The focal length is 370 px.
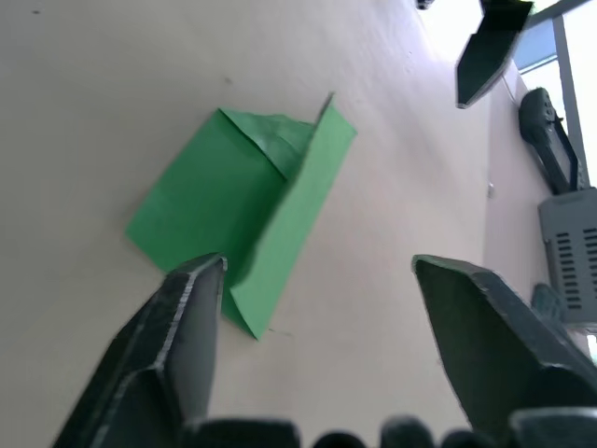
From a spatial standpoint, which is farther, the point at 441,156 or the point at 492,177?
the point at 492,177

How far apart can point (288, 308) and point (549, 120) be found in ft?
2.00

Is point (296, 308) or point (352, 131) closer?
point (296, 308)

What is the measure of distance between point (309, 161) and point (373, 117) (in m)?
0.09

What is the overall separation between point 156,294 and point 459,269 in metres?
0.07

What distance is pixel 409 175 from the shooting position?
285mm

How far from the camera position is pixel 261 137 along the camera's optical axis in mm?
174

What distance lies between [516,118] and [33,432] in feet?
2.19

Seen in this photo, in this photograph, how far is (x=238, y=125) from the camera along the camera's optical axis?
166 mm

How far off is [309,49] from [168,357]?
0.676 ft

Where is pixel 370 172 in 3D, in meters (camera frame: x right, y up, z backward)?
(0.048, 0.032, -0.244)

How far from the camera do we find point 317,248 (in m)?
0.19

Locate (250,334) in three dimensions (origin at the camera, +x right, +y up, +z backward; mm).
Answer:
(-19, -46, -147)

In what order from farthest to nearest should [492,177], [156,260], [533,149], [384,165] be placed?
[533,149]
[492,177]
[384,165]
[156,260]

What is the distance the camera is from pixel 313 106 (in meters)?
0.21

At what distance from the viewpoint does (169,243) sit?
0.425ft

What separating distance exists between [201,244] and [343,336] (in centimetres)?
9.4

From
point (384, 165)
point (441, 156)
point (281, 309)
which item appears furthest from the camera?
point (441, 156)

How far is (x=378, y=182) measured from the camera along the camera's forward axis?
0.816 feet

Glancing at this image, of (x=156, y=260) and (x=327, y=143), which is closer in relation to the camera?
(x=156, y=260)

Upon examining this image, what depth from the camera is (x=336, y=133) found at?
8.72 inches

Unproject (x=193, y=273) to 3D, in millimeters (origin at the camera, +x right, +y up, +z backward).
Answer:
(-24, -12, -83)

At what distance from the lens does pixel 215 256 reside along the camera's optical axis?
0.384 feet
